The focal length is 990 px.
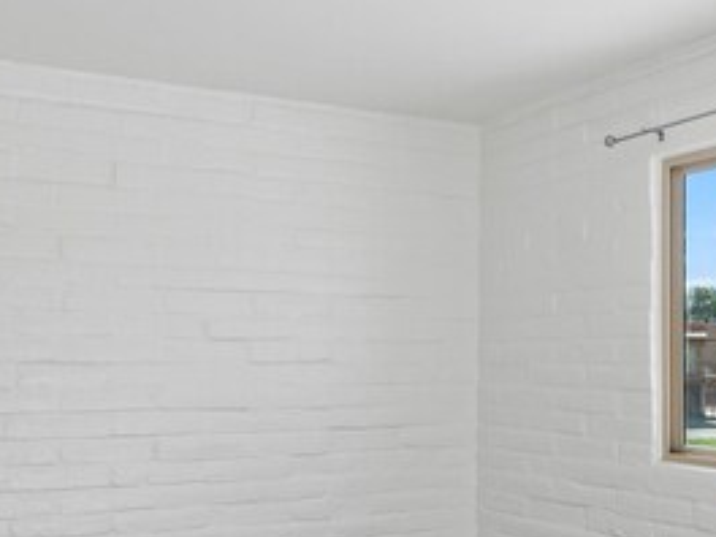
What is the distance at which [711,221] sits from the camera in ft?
12.4

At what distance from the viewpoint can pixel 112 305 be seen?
4.13 metres

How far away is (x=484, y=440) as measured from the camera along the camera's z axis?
481cm

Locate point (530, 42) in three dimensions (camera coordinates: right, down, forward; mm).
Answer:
(633, -819, 3660)

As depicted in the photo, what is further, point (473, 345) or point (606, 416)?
point (473, 345)

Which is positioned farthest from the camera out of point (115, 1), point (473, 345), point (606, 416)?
point (473, 345)

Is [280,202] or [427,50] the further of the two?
[280,202]

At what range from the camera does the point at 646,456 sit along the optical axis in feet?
12.4

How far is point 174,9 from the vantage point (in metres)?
3.40

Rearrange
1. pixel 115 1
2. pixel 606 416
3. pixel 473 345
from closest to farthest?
pixel 115 1 < pixel 606 416 < pixel 473 345

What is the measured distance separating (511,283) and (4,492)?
239cm

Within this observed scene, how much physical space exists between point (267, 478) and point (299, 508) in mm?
216

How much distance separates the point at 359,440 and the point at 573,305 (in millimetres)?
1189

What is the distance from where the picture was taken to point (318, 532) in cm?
446

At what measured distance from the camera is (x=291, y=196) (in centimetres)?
453

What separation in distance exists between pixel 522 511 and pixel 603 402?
2.54 feet

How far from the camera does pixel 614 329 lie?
4009 mm

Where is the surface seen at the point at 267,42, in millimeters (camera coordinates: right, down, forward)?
(-325, -818, 3717)

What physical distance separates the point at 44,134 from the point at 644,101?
7.80 ft

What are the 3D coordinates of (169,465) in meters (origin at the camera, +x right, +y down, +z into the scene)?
(-0.79, 0.84, 4.17)

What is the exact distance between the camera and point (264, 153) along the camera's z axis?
14.7 feet

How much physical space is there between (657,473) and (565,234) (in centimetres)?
115
